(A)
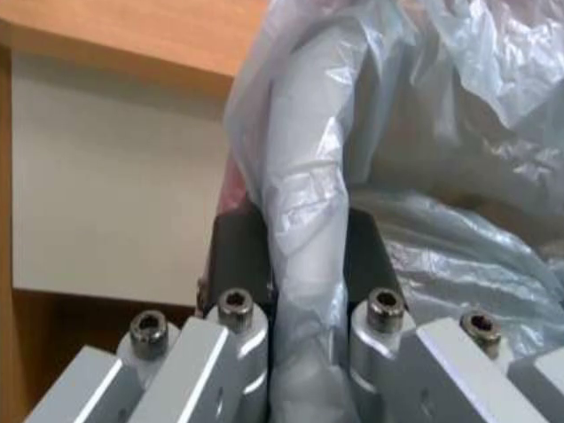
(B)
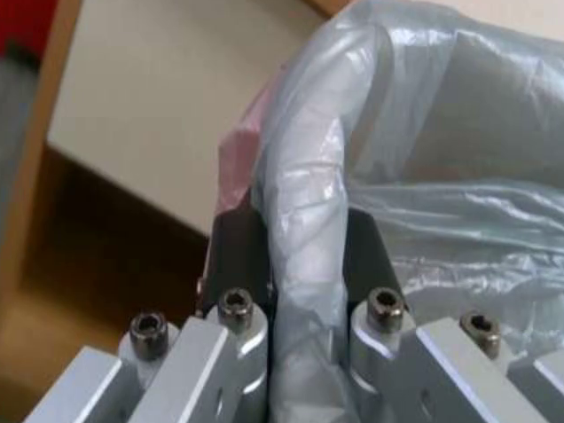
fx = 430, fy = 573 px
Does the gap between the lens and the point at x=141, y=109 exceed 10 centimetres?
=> Yep
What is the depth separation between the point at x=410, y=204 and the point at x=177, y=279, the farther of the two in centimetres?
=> About 43.0 centimetres
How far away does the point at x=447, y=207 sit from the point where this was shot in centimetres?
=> About 14.7 centimetres
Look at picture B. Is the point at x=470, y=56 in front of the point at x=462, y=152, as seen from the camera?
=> Yep
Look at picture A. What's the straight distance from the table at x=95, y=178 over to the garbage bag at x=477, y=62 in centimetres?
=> About 26.2 centimetres
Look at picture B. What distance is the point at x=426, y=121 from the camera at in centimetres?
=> About 13.0 centimetres
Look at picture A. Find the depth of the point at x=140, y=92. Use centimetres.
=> About 28.5 centimetres
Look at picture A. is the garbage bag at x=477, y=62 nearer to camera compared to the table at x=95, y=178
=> Yep
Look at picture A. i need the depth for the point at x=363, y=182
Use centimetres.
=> About 14.3 centimetres
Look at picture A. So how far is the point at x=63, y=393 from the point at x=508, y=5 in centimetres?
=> About 13.7 centimetres
